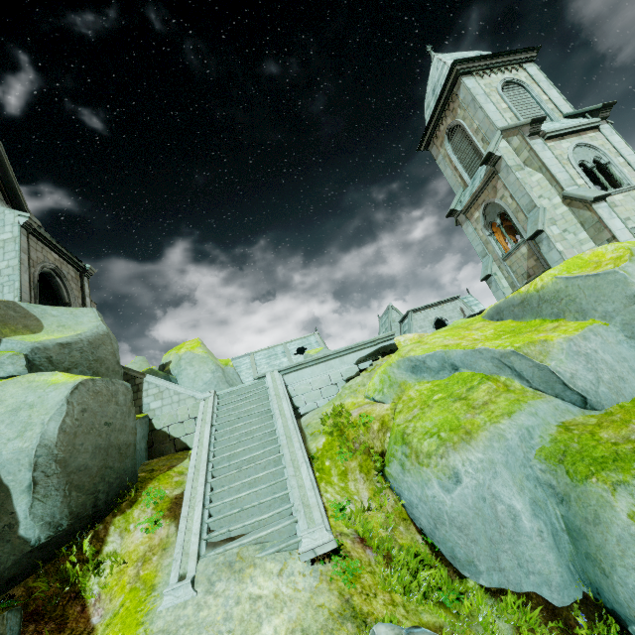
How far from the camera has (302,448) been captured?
28.3 ft

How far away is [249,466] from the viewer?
839cm

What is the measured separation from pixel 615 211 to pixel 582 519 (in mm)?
13702

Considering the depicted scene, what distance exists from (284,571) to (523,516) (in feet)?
14.8

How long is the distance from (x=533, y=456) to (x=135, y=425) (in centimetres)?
972

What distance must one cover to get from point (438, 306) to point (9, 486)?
35.6 meters

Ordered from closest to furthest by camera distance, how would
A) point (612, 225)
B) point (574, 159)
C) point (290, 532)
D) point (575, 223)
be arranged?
point (290, 532) < point (612, 225) < point (575, 223) < point (574, 159)

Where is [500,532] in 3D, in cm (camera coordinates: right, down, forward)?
(343, 403, 595)

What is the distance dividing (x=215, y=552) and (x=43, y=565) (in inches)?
133

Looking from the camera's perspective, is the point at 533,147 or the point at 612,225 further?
the point at 533,147

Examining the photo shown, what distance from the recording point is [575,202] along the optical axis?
1403 centimetres

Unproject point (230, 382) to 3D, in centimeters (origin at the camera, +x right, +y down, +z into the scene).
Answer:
(-556, 416, 2033)

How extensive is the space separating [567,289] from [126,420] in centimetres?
1259

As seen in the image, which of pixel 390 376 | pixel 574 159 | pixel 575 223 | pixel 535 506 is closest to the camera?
pixel 535 506

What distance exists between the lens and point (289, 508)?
7047 mm

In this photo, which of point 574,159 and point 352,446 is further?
point 574,159

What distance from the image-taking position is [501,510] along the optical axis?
19.7 feet

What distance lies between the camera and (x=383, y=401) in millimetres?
10086

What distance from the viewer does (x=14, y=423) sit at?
21.6 feet

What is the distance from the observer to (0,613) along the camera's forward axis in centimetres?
502

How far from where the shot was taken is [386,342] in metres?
13.8

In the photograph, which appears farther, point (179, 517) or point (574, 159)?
point (574, 159)

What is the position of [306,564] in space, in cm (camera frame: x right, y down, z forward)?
(-21, 462, 595)
